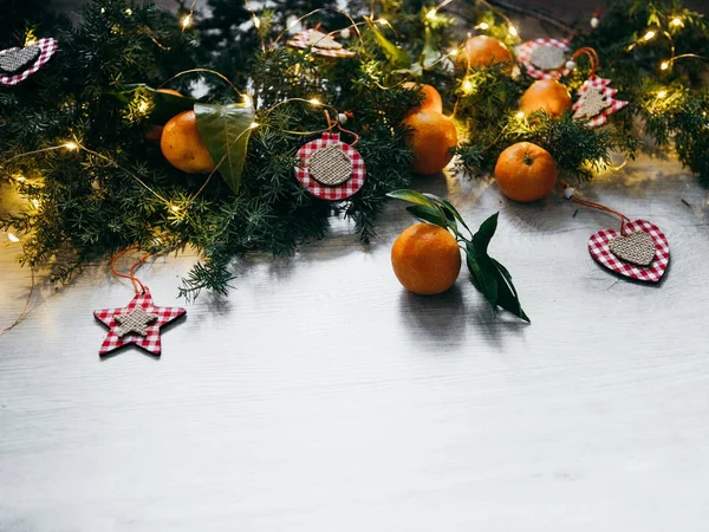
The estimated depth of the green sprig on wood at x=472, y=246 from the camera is 36 inches.
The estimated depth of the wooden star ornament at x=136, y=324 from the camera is 35 inches.
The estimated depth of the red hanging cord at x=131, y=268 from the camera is 37 inches.
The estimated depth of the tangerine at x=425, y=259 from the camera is 35 inches.
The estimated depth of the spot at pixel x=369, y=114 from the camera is 40 inches.
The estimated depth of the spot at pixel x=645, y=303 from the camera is 36 inches.
